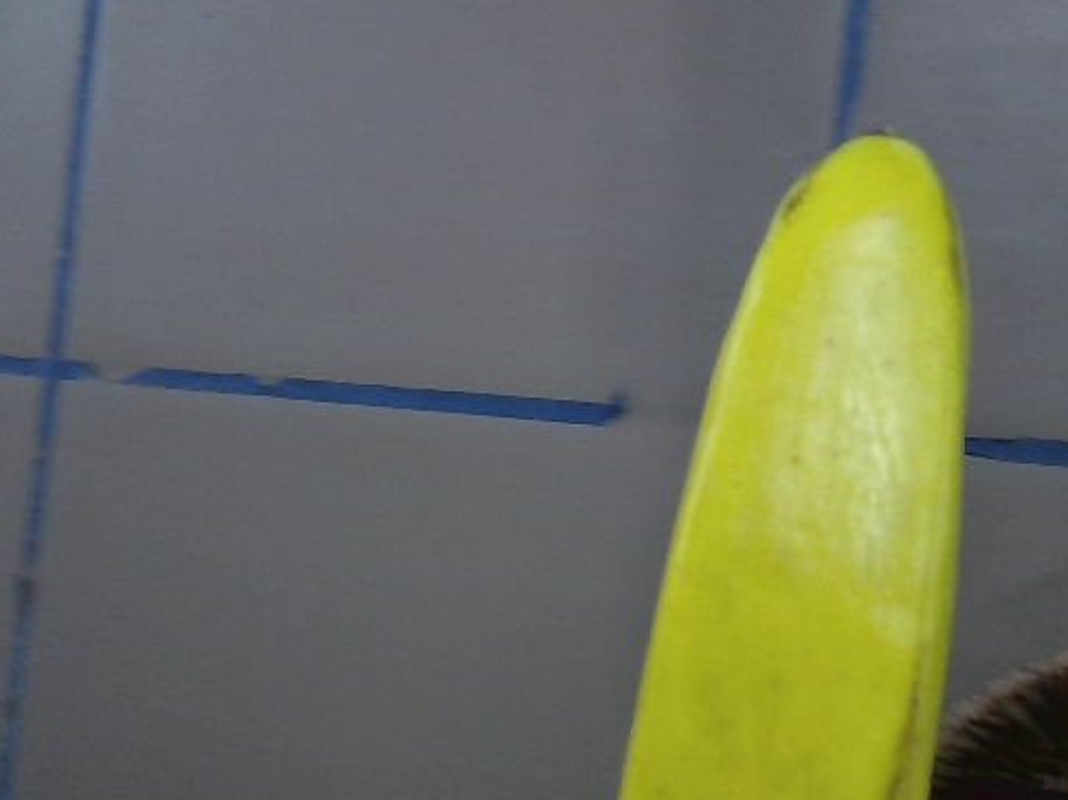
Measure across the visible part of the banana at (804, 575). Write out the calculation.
Actual size ≈ 3.9 cm
Endpoints: (669, 553), (951, 599)
Apparent size = √((951 − 669)² + (599 − 553)²) = 286 px
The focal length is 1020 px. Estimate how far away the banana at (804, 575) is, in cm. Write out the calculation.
Depth = focal length × actual size ÷ apparent size = 1020 × 3.9 ÷ 286 = 13.9 cm
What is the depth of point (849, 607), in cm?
13.1
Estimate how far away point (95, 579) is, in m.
0.51
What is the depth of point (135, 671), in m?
0.50
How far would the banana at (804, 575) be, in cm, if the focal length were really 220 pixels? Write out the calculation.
Depth = focal length × actual size ÷ apparent size = 220 × 3.9 ÷ 286 = 3.0 cm
